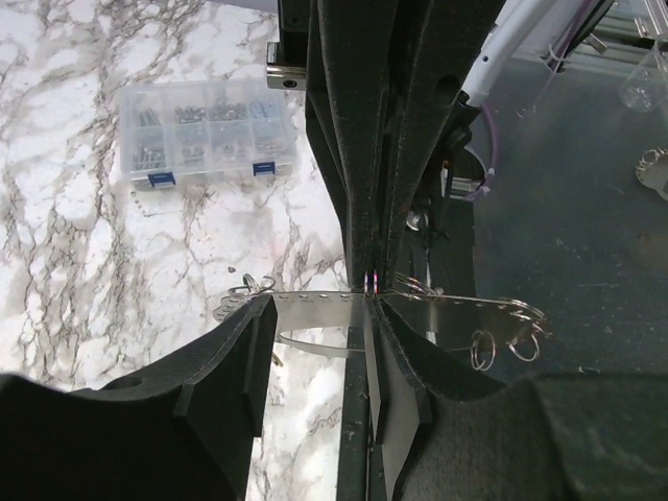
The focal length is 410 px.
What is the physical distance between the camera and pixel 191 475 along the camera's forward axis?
0.236ft

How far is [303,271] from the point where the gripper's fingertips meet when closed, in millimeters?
334

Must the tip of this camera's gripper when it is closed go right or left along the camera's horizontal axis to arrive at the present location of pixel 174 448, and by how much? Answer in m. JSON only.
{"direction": "left", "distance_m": 0.019}

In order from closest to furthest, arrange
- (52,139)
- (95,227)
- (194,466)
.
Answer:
1. (194,466)
2. (95,227)
3. (52,139)

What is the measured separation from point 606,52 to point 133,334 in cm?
89.6

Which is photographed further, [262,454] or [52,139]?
[52,139]

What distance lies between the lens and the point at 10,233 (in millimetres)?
451

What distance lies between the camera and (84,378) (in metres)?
0.40

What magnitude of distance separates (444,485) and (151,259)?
0.46 m

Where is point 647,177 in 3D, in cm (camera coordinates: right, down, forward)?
(47.3, -11.8, 61.7)

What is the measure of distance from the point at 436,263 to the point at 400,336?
42.1cm

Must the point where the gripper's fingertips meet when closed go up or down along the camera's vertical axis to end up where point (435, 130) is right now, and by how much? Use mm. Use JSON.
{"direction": "up", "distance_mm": 59}

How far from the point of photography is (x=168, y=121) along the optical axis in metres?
0.50

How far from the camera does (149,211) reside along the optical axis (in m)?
0.49

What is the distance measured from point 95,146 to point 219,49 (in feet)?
0.78

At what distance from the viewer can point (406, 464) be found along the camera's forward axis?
0.08 meters

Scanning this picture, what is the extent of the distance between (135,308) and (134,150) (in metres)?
0.18

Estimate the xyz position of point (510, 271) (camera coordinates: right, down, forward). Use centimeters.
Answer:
(22.1, 2.1, 52.1)

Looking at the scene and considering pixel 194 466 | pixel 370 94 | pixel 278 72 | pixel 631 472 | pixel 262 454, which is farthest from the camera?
pixel 262 454

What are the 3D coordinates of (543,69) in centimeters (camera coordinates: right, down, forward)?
(35.3, -31.9, 69.4)

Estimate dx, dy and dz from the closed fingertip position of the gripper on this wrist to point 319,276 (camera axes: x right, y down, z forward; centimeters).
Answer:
(-1.4, 0.5, 33.4)

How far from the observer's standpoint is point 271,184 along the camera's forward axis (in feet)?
1.72

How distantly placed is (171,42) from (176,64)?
4.6 centimetres

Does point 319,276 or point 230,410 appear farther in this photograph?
point 319,276

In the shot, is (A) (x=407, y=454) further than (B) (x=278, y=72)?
No

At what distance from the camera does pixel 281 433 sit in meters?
0.41

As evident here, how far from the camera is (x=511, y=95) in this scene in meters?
0.66
